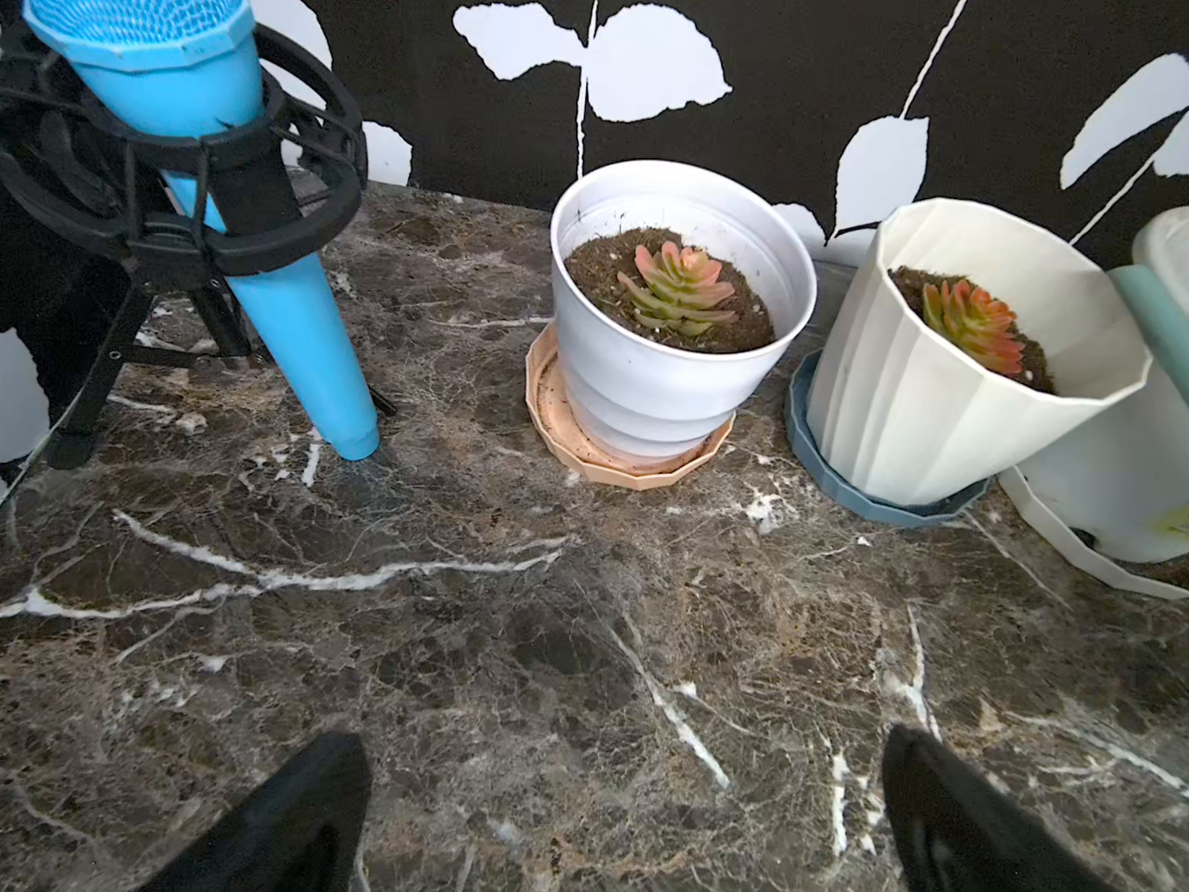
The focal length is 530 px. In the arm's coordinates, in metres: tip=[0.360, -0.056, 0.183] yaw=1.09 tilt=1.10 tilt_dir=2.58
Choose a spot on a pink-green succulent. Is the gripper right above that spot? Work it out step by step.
Pink-green succulent: pixel (675, 306)
Where the gripper would land: (566, 818)
Offset right in the image ≈ 0.036 m
Offset up in the image ≈ 0.196 m
Image right, in the arm's axes = (cos(yaw), sin(yaw)) = (cos(1.09), sin(1.09)) = (0.462, 0.887)
Image up, in the arm's axes = (-sin(yaw), cos(yaw)) = (-0.887, 0.462)
Move = offset right * image right + offset up * image up = 0.036 * (0.462, 0.887) + 0.196 * (-0.887, 0.462) = (-0.157, 0.122) m
Target = tip + move = (0.360, -0.056) + (-0.157, 0.122) = (0.203, 0.066) m
Distance to move = sqrt((-0.157)^2 + 0.122^2) = 0.199 m
Lined up (within 0.02 m)? 0.199 >= 0.02, so no
